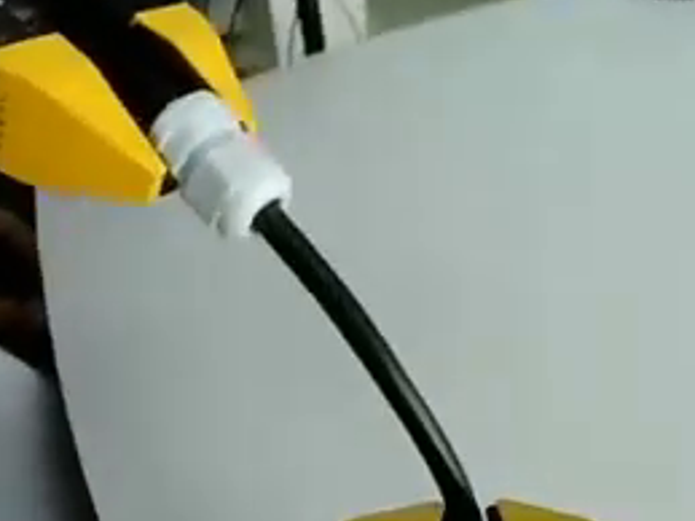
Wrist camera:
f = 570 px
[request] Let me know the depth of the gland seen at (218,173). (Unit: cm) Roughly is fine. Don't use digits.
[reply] eleven centimetres
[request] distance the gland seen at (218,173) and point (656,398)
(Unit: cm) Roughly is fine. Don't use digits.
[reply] twenty-five centimetres
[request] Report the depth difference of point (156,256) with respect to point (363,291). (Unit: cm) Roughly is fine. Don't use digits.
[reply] six centimetres
